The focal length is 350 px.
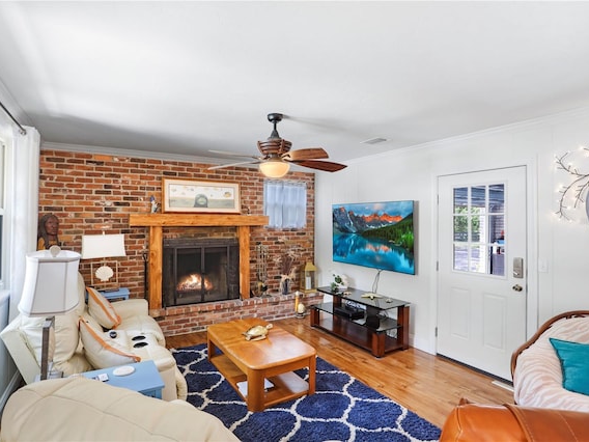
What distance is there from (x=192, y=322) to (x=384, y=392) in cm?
258

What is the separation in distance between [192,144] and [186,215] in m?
0.95

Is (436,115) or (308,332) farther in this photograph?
(308,332)

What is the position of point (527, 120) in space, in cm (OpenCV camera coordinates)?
(198, -85, 302)

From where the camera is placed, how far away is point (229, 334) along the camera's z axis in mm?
3267

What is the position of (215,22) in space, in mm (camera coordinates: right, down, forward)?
(-353, -881, 1536)

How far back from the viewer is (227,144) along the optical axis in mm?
3996

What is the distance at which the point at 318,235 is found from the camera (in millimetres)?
5681

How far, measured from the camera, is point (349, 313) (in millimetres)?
4211

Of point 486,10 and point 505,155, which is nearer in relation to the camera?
point 486,10

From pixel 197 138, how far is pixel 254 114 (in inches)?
43.4

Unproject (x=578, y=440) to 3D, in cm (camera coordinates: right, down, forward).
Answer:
(54, 42, 68)

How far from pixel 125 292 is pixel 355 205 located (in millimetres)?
3076

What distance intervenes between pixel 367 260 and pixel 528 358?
7.92 feet

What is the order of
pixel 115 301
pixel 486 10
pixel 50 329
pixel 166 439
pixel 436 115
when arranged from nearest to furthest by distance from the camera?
1. pixel 166 439
2. pixel 486 10
3. pixel 50 329
4. pixel 436 115
5. pixel 115 301

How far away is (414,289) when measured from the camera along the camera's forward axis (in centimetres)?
409

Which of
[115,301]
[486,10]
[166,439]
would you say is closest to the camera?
[166,439]

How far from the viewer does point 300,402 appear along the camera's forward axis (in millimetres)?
2735

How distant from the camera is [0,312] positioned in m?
2.49

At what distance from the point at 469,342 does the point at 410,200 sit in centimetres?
162

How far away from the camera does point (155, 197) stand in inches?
176

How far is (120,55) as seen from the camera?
5.98 ft

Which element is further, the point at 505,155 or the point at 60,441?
the point at 505,155
